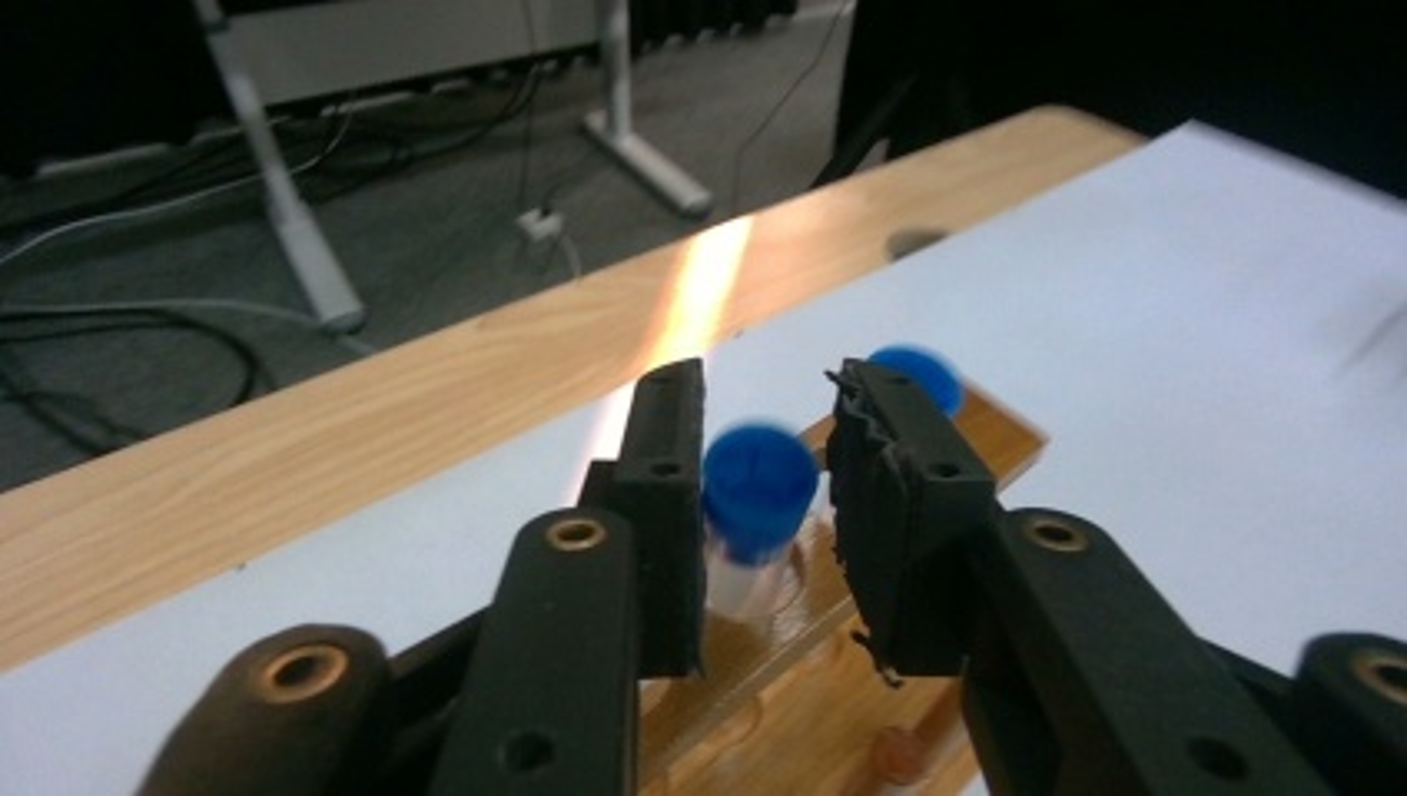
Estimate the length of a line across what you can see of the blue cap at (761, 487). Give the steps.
True size ≈ 1.8 cm
Opposite edges: (761, 426), (761, 562)
Size in pixels = 562 - 426 = 136 px
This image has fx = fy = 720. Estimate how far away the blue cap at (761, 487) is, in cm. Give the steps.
Distance from the camera = focal length · true size / size in pixels = 720 · 1.8 / 136 = 9.5 cm
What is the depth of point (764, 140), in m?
1.831
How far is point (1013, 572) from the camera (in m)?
0.063
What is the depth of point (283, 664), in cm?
5.6
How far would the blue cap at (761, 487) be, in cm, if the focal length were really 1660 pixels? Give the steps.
Distance from the camera = focal length · true size / size in pixels = 1660 · 1.8 / 136 = 22.0 cm
